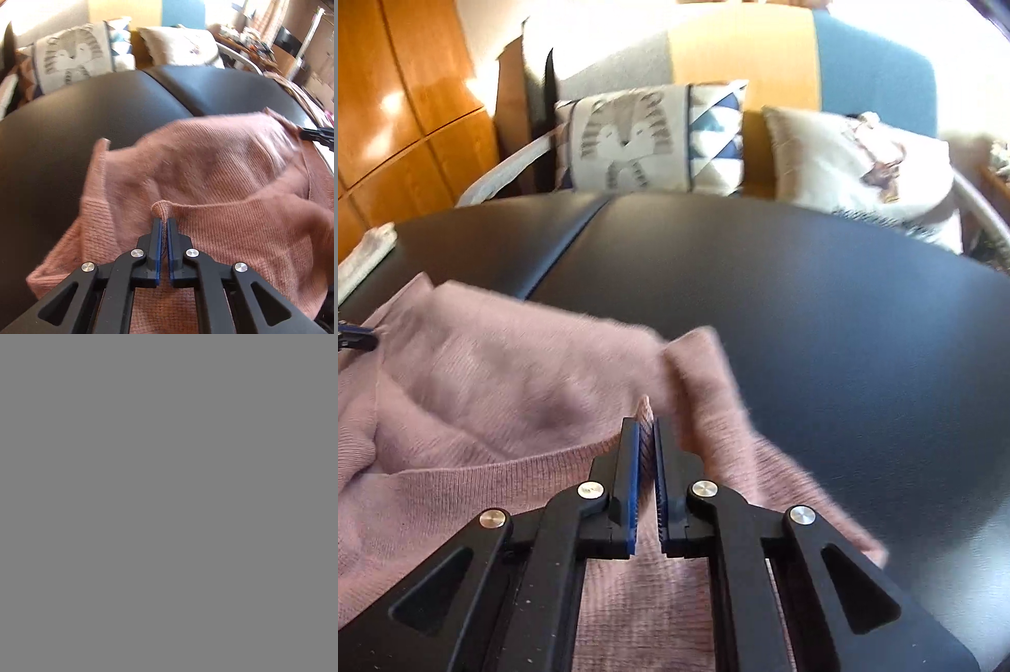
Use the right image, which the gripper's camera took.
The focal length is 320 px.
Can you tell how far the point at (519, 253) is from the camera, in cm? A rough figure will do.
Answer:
32 centimetres
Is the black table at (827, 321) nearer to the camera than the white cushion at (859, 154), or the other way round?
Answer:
the black table
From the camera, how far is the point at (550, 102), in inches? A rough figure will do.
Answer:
31 inches
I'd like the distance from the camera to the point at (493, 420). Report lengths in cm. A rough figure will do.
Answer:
15 centimetres
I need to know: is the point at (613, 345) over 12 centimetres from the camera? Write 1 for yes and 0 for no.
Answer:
1
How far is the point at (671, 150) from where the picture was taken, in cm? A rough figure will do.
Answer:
66 centimetres
